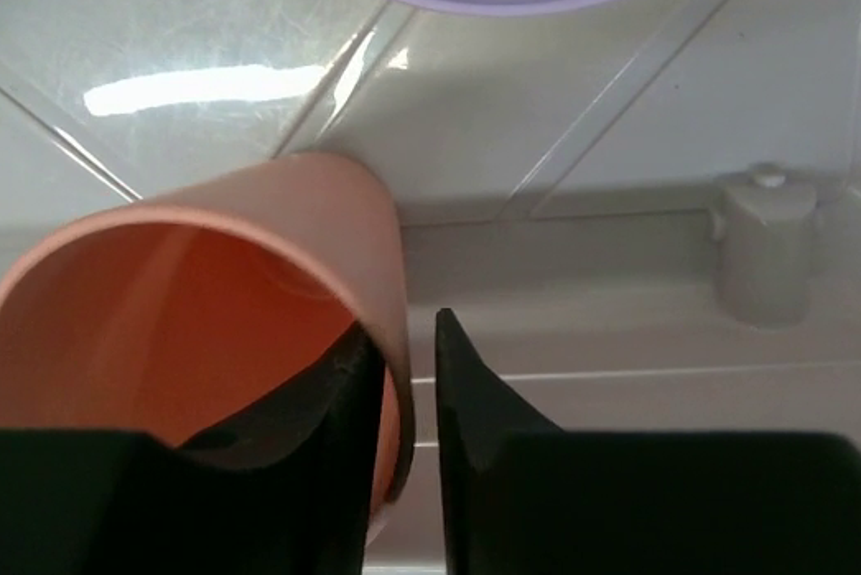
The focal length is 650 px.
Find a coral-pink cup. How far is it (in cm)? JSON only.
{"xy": [162, 312], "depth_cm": 18.3}
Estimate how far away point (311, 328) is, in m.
0.24
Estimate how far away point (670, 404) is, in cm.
20.2
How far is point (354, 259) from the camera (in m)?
0.15
